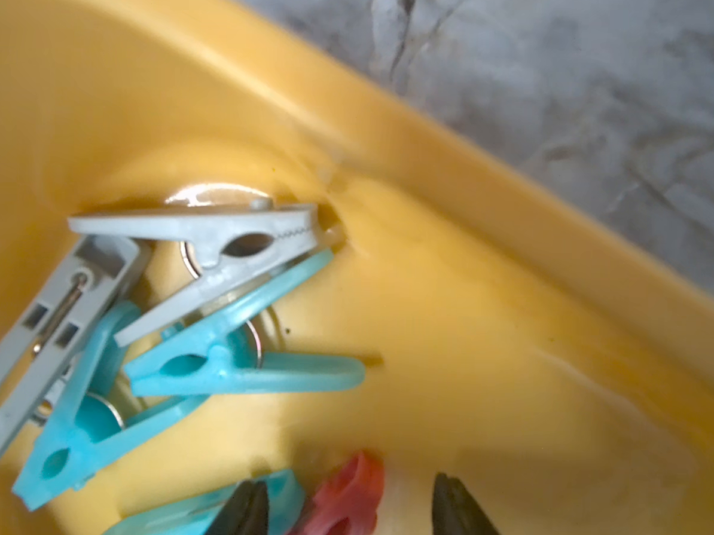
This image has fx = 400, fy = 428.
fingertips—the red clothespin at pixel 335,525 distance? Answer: About 1.2 cm from the red clothespin at pixel 335,525.
